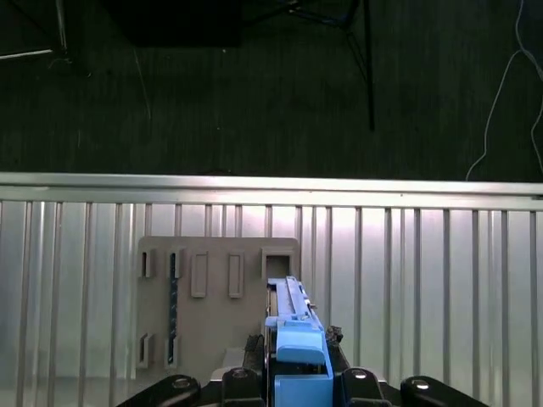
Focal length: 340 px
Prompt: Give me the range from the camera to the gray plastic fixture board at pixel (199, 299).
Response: It's about 42.6 cm away.

